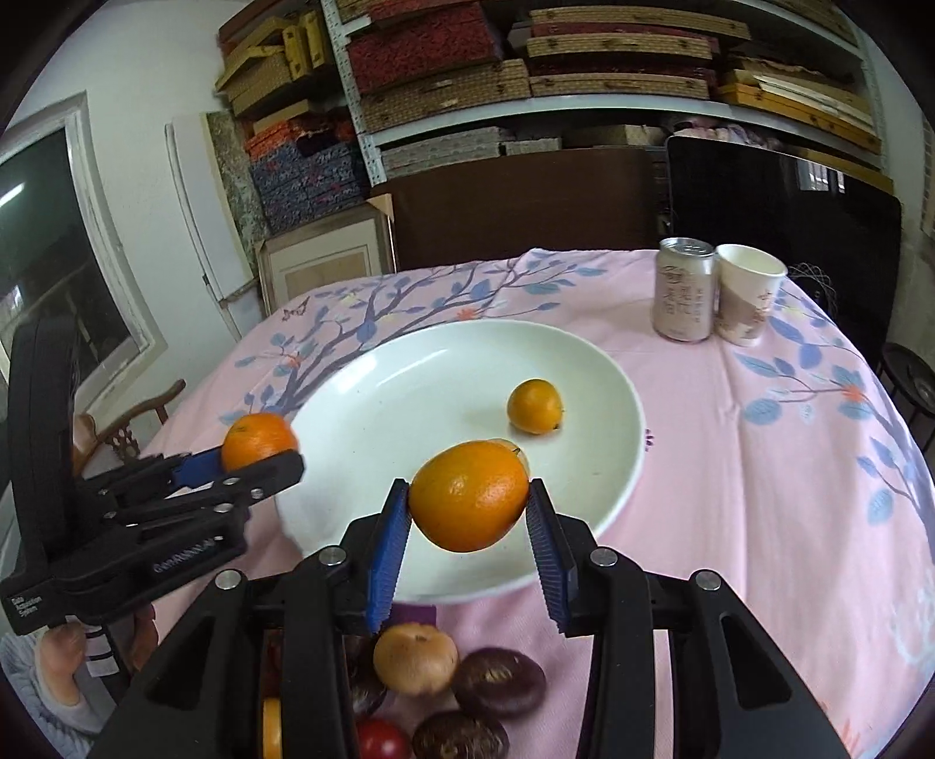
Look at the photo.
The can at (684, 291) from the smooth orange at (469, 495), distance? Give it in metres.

0.281 m or so.

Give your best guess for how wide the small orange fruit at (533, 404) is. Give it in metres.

0.039 m, roughly.

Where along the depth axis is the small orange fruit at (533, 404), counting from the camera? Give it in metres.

It's roughly 0.233 m from the lens.

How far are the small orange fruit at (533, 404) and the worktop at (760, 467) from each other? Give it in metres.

My estimate is 0.167 m.

